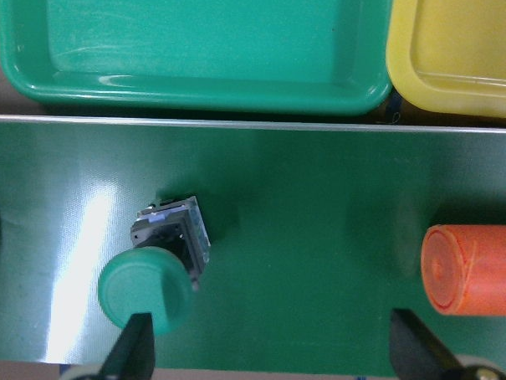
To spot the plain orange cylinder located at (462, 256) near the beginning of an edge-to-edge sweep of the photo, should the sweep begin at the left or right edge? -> Right
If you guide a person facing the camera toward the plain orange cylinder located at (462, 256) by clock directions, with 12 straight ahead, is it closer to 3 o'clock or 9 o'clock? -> 9 o'clock
